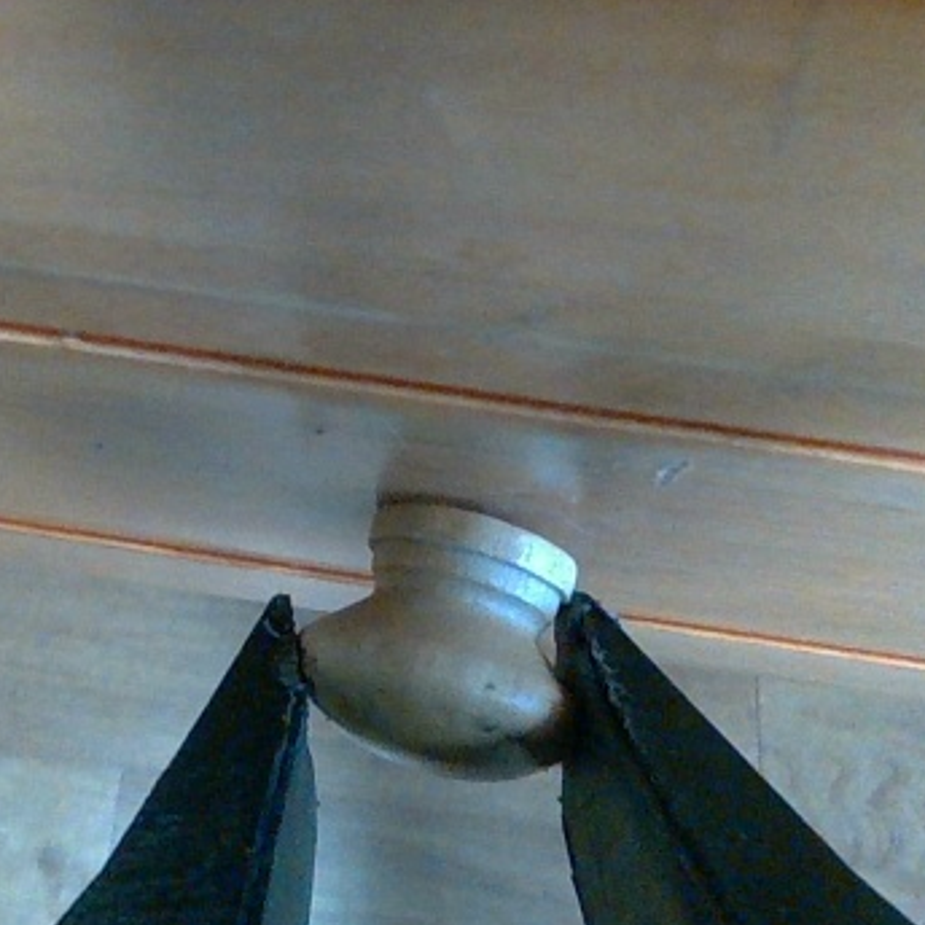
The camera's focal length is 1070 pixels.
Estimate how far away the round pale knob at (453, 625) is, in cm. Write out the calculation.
Physical size ~ 2.0 cm
Edge pixels: (409, 759), (490, 517)
Apparent size = sqrt((490 - 409)**2 + (759 - 517)**2) = 255 px
Distance from the camera = focal length * physical size / apparent size = 1070 * 2.0 / 255 = 8.4 cm
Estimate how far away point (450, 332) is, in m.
0.062
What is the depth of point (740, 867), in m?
0.066
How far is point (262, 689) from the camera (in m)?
0.082
